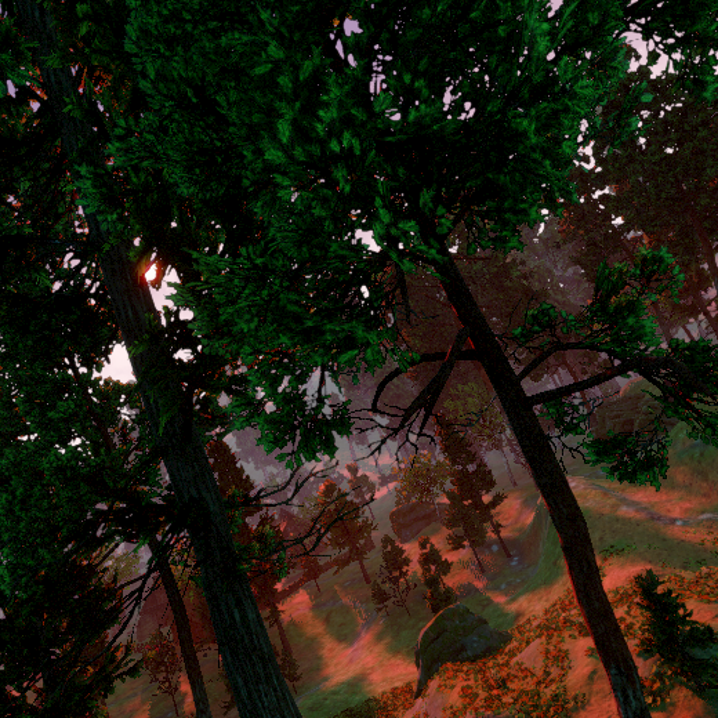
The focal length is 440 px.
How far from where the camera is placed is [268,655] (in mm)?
13004

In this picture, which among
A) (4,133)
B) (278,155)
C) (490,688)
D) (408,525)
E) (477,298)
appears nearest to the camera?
(278,155)

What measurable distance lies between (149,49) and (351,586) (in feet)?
206

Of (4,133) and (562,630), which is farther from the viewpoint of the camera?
(562,630)

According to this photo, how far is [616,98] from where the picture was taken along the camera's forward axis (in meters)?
40.2

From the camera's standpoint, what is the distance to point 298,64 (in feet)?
13.9

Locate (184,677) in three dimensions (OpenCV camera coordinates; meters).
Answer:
(-20.15, 36.25, 49.64)

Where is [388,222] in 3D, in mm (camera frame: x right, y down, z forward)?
(217, -1086, 3526)

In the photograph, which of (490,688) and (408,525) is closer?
(490,688)

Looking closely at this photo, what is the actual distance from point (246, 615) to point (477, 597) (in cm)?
3625

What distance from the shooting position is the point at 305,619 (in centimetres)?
5455

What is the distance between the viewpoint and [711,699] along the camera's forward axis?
14118mm

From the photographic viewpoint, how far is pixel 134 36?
20.9 ft

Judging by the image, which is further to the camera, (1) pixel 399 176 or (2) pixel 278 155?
(1) pixel 399 176

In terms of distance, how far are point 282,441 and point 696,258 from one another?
5389 cm

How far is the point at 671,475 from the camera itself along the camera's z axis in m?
38.0

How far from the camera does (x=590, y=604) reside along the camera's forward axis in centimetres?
706

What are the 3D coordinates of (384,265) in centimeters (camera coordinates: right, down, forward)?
(27, -109, 517)

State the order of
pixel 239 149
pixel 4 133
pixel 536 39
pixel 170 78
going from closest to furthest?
pixel 536 39 → pixel 170 78 → pixel 239 149 → pixel 4 133

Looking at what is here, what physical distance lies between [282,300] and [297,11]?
11.3 feet

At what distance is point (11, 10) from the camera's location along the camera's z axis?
63.1 feet

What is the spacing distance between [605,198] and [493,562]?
1641 inches

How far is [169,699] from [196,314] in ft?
182
